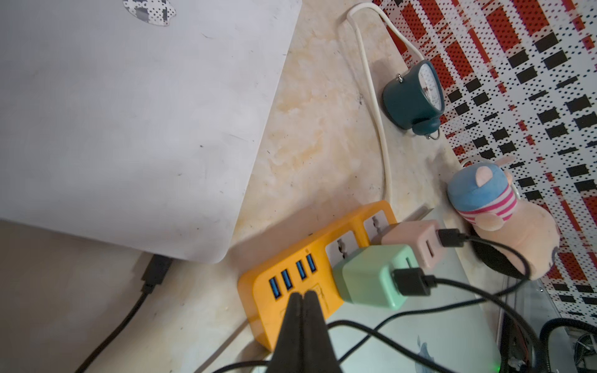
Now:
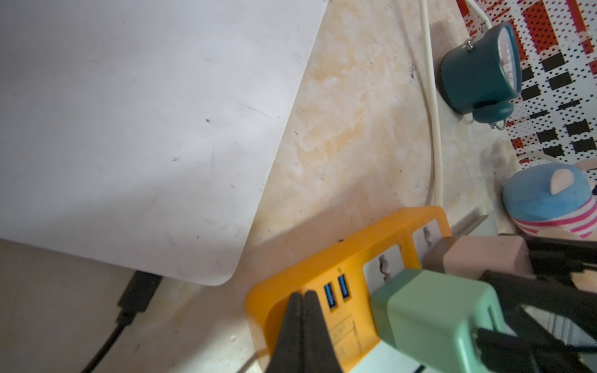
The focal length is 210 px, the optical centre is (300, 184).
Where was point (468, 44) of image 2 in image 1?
[399, 77]
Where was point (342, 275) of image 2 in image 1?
[309, 254]
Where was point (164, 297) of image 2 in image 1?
[173, 278]
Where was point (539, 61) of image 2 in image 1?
[463, 84]
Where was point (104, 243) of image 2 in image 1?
[132, 234]
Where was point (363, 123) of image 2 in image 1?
[322, 141]
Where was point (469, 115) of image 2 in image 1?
[410, 130]
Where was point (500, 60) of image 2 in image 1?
[422, 89]
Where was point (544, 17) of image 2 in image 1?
[460, 52]
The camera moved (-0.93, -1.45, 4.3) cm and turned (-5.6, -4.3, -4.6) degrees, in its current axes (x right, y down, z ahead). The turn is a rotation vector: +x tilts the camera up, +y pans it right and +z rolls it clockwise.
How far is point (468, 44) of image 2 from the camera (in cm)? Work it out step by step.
Same point in image 1: (399, 77)
Lens distortion: small, but non-square pixels can throw off triangulation
Estimated depth ≈ 22.2 cm
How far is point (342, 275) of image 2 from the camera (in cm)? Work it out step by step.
Same point in image 1: (309, 254)
Lens distortion: small
With the camera's turn undone = (309, 254) rotated by (5.6, 4.3, 4.6) degrees = (320, 233)
Parallax in y = 233 − 275 = -42 px
Pixels from centre = 233 − 184 = 49 px
Depth = (focal length × move down − pixels from centre × move ahead) / parallax = (210 × (-1.45) − 49 × 4.3) / (-42) = (-304.5 − 210.7) / (-42) = -515.2 / (-42) = 12.3 cm
